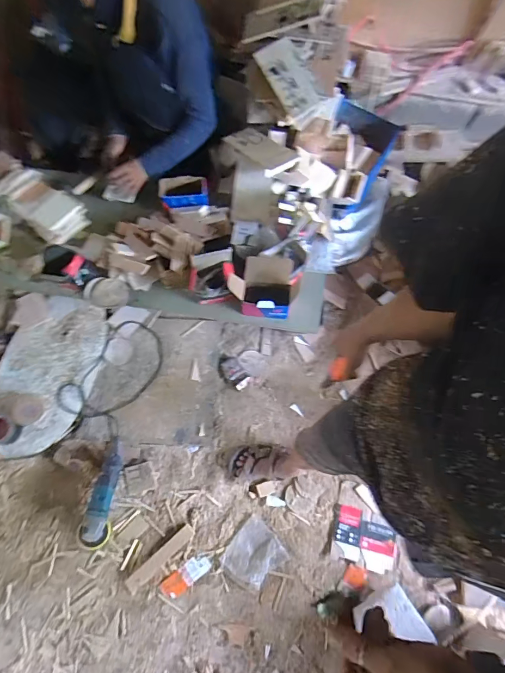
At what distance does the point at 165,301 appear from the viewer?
4.040 feet

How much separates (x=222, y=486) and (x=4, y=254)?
1070mm

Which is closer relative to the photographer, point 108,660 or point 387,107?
point 108,660

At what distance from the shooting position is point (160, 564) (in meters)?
1.238

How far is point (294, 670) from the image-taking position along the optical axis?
1.180 metres

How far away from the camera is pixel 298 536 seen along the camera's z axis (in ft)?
4.187

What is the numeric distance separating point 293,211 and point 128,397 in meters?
0.857

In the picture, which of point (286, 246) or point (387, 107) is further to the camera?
point (387, 107)

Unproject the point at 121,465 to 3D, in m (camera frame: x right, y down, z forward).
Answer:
(-0.451, 0.441, 1.322)

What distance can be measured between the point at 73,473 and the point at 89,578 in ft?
1.090

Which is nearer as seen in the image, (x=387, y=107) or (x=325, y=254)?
(x=325, y=254)

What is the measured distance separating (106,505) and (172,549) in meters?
0.260

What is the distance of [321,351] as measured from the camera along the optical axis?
1476 millimetres

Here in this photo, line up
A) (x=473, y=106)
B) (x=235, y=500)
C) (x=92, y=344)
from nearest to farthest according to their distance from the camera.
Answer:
(x=235, y=500)
(x=92, y=344)
(x=473, y=106)

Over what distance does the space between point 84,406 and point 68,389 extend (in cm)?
8.7

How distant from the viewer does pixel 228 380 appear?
139.9 centimetres

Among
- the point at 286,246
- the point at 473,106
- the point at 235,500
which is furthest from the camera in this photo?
the point at 473,106

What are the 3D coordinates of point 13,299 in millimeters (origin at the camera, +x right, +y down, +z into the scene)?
(-953, -147, 1540)

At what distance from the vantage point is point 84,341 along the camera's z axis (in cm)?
144.7

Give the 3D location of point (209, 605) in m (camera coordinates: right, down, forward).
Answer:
(-0.137, 0.853, 1.219)

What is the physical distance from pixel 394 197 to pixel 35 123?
4.872 ft

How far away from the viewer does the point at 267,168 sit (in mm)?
1223

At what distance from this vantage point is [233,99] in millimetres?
1384
